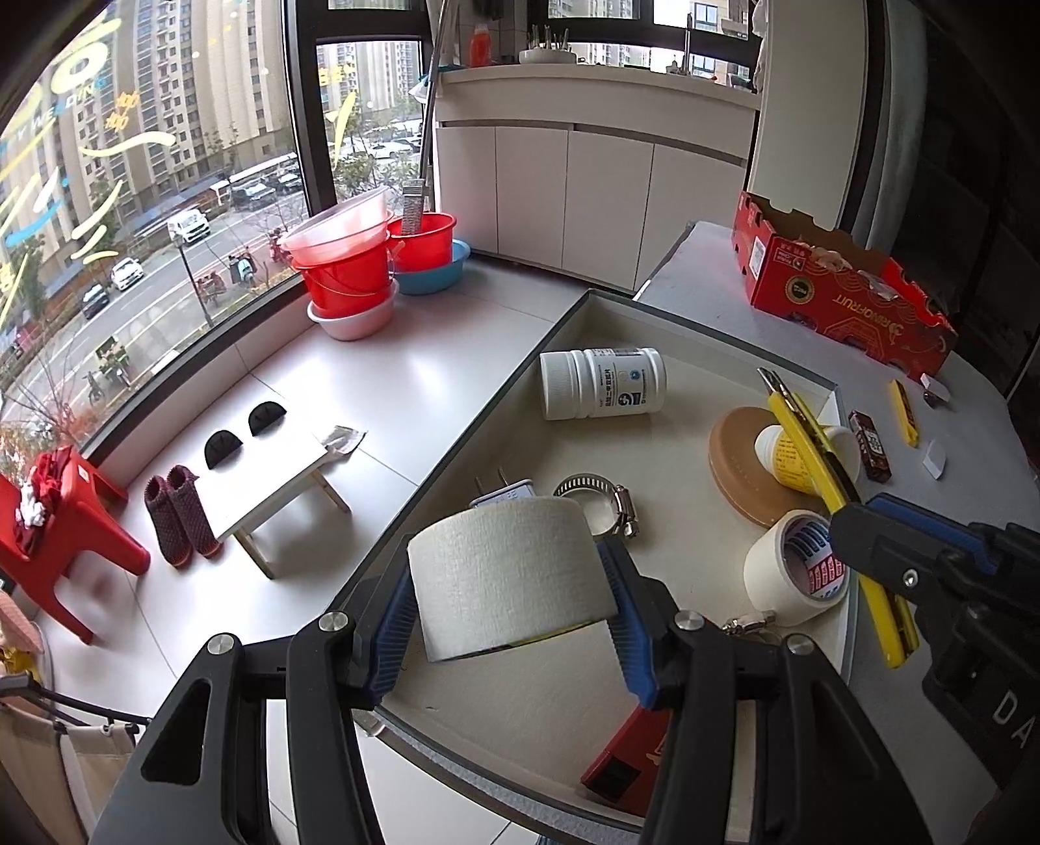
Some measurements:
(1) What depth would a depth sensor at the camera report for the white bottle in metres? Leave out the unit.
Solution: 0.205
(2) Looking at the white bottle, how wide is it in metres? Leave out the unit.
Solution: 0.036
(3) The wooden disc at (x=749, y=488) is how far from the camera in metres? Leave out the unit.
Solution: 0.178
